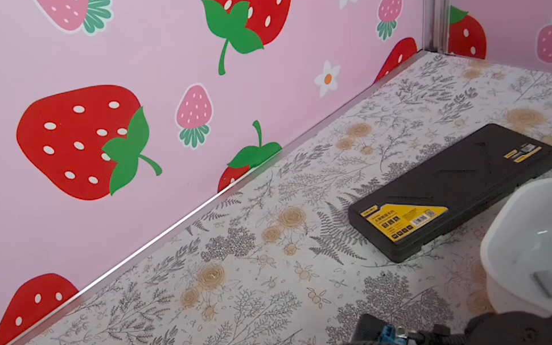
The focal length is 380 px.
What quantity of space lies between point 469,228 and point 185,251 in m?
0.38

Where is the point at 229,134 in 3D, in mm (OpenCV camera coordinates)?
(-88, -62, 667)

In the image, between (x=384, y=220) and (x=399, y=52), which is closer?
(x=384, y=220)

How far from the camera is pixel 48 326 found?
20.85 inches

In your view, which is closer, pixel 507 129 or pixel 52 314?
pixel 52 314

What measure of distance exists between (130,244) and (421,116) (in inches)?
20.82

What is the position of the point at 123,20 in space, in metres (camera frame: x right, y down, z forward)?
(-0.208, -0.192, 0.481)

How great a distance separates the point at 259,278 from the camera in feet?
1.74

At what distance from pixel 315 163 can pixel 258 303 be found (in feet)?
0.85

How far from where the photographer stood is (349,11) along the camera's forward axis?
74.4 cm

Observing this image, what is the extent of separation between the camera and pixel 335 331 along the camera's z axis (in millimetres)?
463

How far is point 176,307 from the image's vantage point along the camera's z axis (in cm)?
51.3

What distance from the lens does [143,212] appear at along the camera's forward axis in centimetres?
60.8

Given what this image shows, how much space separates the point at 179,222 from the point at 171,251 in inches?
3.16

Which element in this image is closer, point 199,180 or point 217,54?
point 217,54

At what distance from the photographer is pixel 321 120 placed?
0.79 meters

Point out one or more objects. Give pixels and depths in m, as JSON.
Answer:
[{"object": "glossy white plastic tub", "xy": [538, 217], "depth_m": 0.503}]

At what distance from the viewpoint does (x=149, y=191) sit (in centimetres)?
60.1
